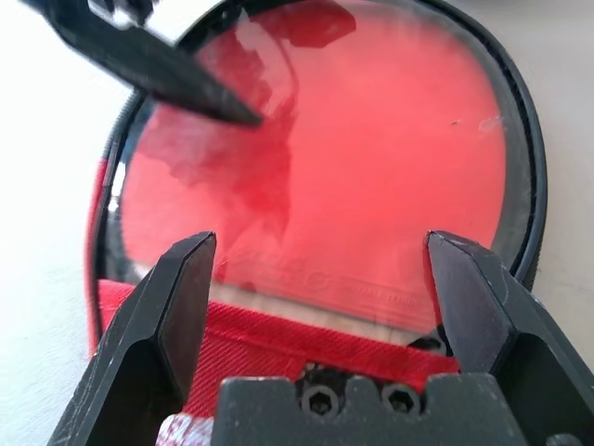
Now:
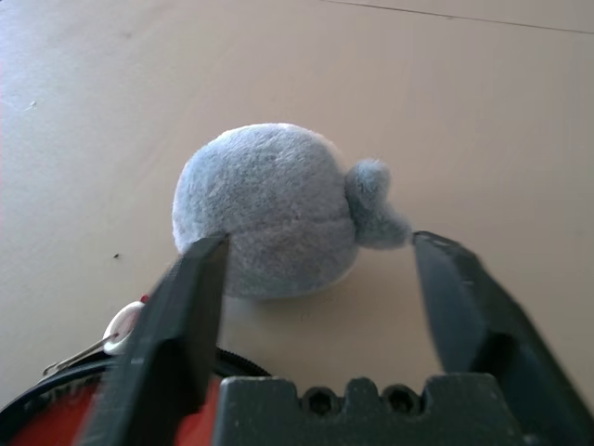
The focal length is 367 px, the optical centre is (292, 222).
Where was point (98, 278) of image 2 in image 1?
out of view
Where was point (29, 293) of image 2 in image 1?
out of view
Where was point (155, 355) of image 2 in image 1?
on the gripper
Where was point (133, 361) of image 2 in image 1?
on the gripper
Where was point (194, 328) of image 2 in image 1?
on the gripper
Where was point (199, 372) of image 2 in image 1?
on the gripper
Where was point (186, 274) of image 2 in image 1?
on the gripper
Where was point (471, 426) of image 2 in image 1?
on the gripper
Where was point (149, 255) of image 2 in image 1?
out of view
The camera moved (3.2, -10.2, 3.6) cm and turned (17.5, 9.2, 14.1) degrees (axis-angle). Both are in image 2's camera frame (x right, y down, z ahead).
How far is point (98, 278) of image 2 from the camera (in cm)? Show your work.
In image 1: out of view, so can't triangulate
Depth by eye: about 20.9 cm
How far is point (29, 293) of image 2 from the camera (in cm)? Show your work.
In image 1: out of view, so can't triangulate
Depth by eye: about 21.0 cm
